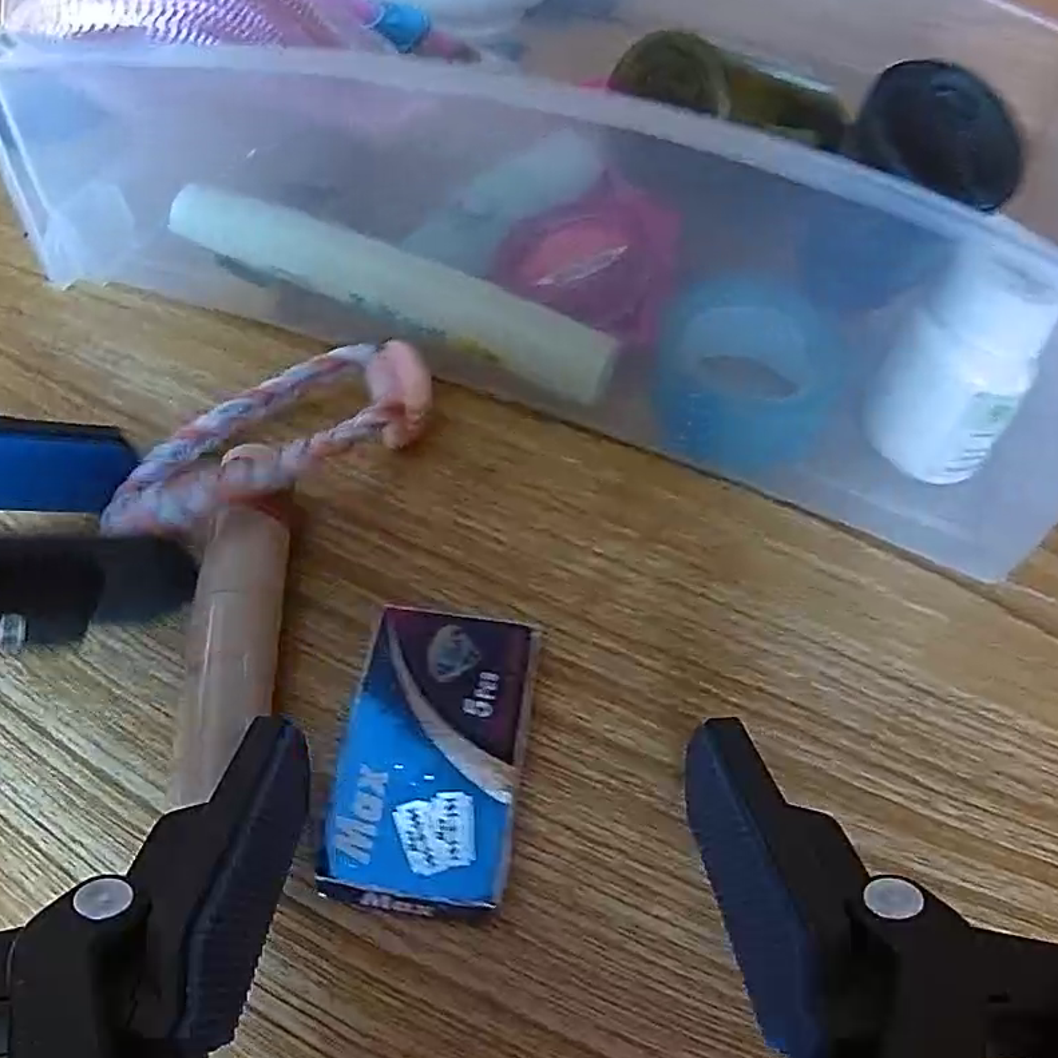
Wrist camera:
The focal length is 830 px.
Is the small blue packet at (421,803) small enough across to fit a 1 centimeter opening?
nope

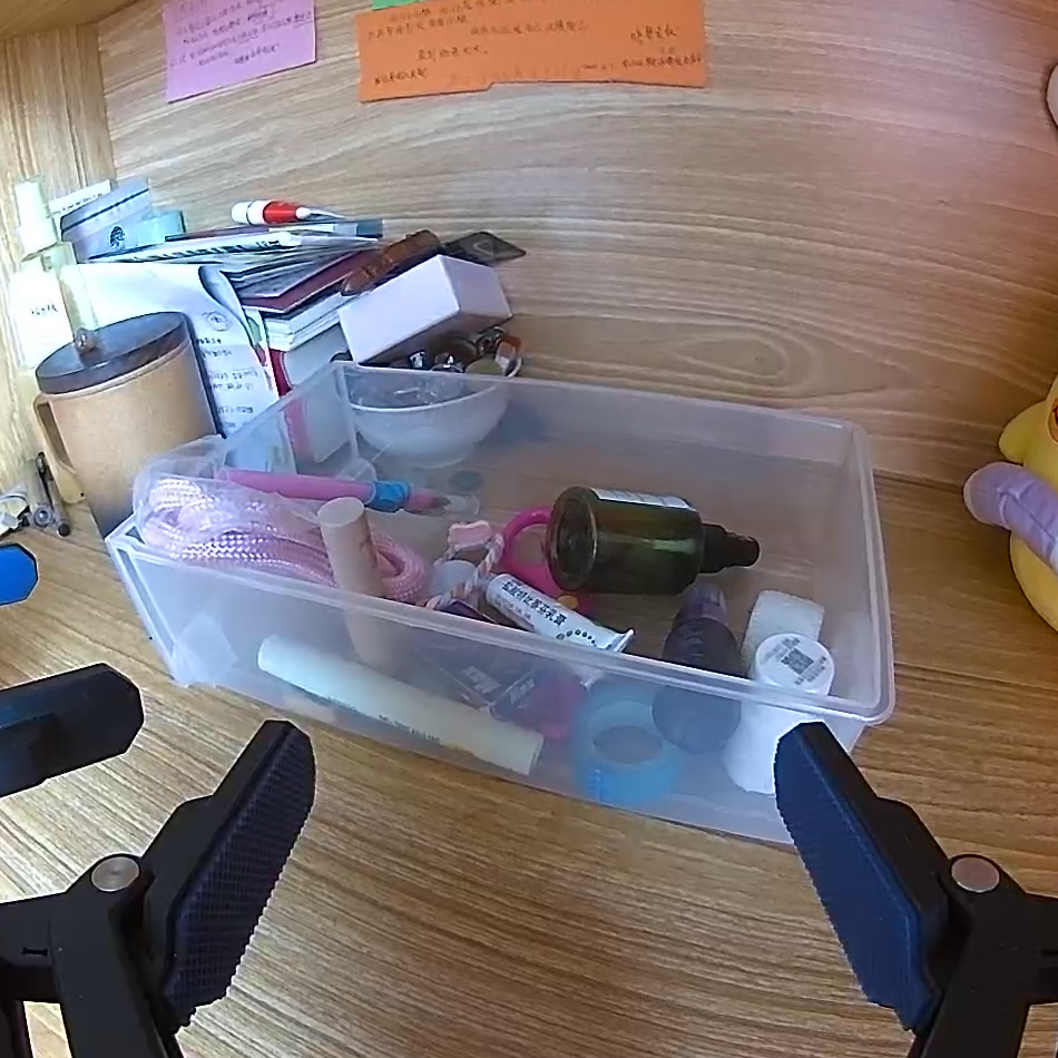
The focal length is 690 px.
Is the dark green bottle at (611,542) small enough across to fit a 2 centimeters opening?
nope

